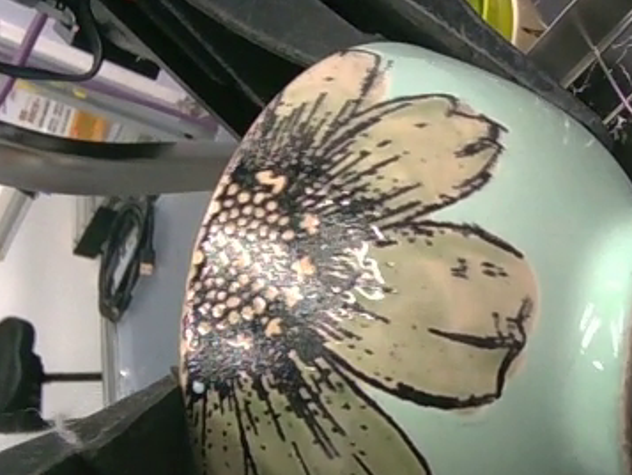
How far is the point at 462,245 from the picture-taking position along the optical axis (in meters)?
0.118

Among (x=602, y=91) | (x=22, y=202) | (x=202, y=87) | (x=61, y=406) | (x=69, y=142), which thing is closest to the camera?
(x=202, y=87)

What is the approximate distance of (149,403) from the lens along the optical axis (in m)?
0.122

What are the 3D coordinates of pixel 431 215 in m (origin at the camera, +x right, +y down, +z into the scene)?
(0.018, -0.004, 0.121)

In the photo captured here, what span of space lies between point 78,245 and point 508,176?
1.023m

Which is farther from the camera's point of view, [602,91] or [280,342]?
[602,91]

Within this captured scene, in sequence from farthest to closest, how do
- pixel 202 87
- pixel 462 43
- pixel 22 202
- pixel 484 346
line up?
pixel 22 202, pixel 202 87, pixel 462 43, pixel 484 346

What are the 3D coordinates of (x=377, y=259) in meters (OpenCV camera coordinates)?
(0.010, 0.003, 0.120)

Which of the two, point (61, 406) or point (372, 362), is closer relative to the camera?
point (372, 362)

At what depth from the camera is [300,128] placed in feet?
0.447

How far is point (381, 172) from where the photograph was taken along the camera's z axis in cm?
12.6

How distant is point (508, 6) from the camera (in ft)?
1.226

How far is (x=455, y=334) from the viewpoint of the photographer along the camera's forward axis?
0.114m

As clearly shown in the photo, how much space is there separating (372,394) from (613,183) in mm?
58

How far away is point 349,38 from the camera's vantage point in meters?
0.188

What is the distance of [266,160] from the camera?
0.445 feet

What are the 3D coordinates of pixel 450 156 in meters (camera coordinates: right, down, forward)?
(0.022, -0.013, 0.125)

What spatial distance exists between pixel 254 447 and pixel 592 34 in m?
0.356

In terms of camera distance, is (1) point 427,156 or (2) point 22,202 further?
(2) point 22,202

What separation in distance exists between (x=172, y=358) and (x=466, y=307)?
70.5 cm

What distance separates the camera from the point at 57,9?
1.008 feet

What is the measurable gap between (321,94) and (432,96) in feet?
0.065

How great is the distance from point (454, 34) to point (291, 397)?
0.338 ft
